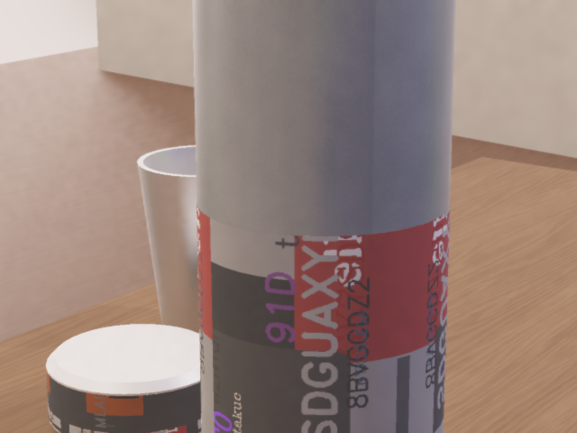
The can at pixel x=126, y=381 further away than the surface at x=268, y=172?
Yes.
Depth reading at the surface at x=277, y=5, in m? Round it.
0.43
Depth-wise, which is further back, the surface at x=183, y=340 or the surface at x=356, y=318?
surface at x=183, y=340
